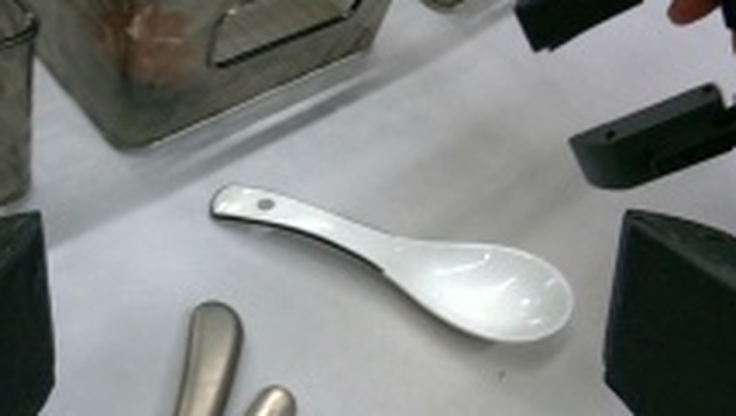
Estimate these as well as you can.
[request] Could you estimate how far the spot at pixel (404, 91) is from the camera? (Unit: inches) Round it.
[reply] 14 inches
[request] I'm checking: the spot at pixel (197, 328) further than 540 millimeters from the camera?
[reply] No
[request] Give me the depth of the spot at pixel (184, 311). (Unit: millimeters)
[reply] 250 millimeters
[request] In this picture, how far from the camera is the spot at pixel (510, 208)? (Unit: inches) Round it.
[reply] 13 inches
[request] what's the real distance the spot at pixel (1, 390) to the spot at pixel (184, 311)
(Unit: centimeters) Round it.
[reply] 17 centimeters
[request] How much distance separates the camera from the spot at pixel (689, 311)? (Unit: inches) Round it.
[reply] 3 inches
